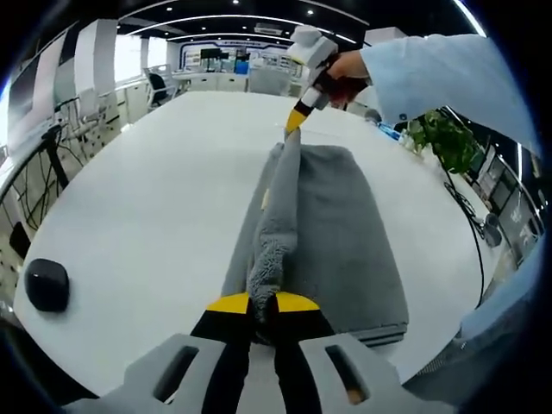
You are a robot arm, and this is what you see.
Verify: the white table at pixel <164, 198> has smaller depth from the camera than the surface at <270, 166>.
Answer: Yes.
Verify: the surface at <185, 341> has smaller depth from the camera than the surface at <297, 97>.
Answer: Yes.
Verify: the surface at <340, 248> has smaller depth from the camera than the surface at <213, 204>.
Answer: Yes.
